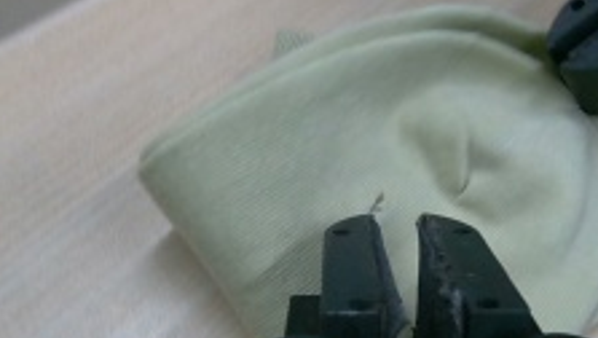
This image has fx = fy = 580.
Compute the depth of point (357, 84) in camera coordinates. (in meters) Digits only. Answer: 0.105
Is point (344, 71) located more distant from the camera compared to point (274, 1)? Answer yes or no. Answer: No
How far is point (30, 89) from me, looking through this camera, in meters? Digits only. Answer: 0.146
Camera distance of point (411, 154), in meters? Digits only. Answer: 0.108
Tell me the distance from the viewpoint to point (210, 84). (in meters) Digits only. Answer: 0.153
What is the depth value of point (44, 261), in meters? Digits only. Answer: 0.122
